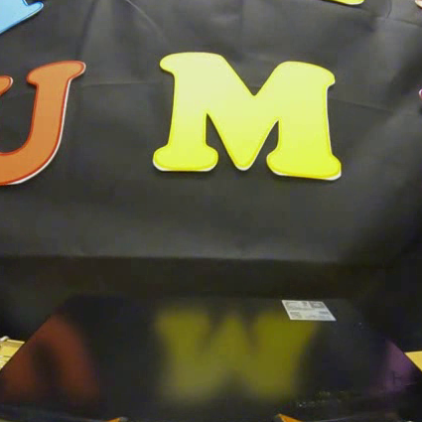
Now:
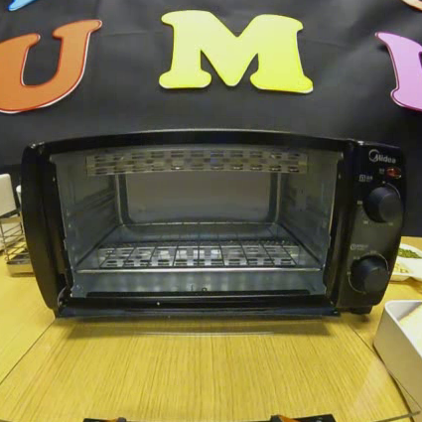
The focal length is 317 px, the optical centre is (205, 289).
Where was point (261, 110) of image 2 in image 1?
[276, 206]
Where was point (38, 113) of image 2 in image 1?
[9, 191]
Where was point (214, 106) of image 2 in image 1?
[219, 199]
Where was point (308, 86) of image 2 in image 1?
[336, 170]
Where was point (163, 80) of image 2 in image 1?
[158, 159]
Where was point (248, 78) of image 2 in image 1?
[264, 159]
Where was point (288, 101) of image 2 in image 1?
[310, 192]
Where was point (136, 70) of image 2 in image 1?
[125, 141]
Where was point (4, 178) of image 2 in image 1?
out of view
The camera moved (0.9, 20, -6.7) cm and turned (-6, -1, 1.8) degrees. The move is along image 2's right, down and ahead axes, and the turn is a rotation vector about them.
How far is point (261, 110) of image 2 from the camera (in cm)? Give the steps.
In image 1: (276, 206)
Lens distortion: too large to triangulate
Depth by eye ≈ 54.9 cm
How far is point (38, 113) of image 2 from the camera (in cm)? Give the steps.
In image 1: (9, 191)
Lens distortion: too large to triangulate
Depth by eye ≈ 52.6 cm
